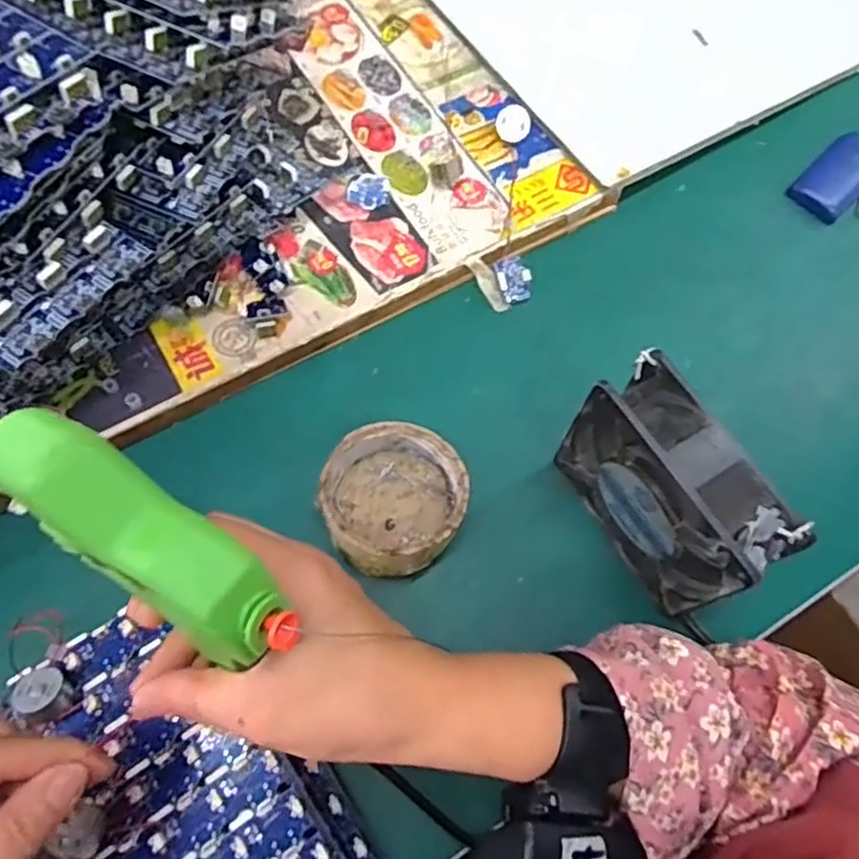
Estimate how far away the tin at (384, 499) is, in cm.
41.3
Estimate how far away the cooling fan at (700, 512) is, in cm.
37.8
